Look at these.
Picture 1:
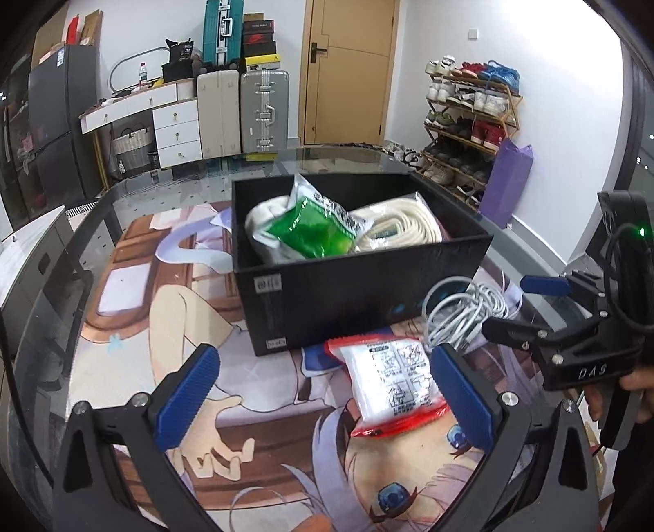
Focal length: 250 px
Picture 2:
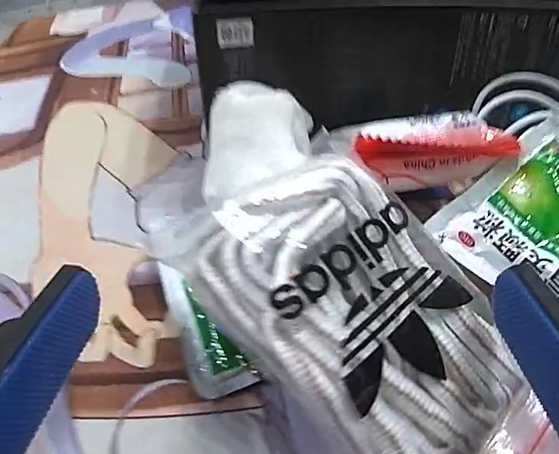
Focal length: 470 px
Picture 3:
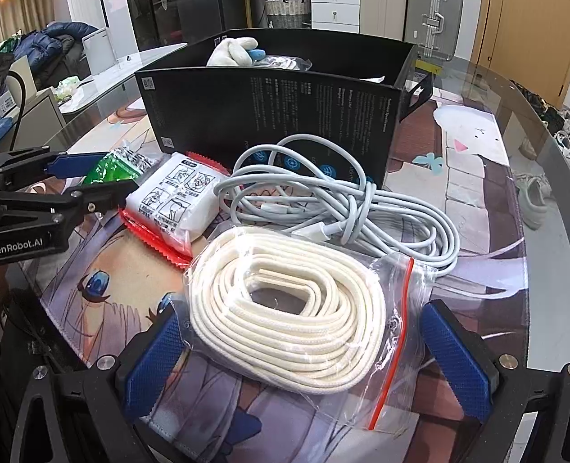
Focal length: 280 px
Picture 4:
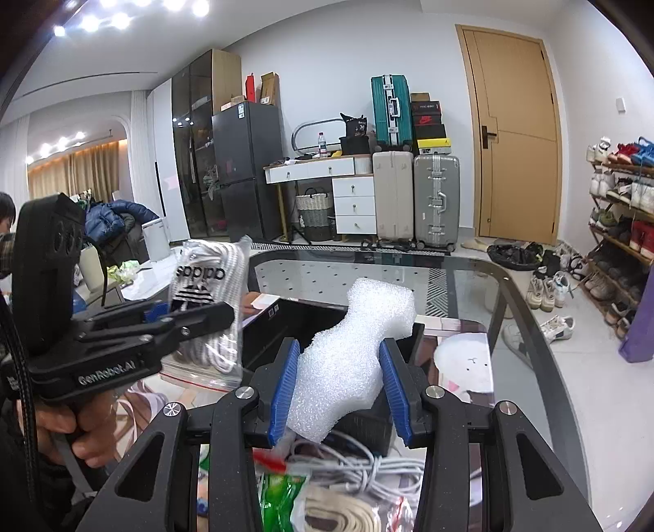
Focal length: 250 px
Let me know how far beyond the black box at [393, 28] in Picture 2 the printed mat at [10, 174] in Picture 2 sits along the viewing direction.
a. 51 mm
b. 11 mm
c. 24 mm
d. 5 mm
a
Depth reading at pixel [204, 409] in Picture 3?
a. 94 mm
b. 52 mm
a
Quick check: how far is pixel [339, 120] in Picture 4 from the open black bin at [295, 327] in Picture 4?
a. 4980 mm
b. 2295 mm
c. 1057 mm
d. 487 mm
b
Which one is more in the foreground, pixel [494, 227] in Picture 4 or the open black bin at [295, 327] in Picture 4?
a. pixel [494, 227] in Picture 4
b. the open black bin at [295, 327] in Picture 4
b
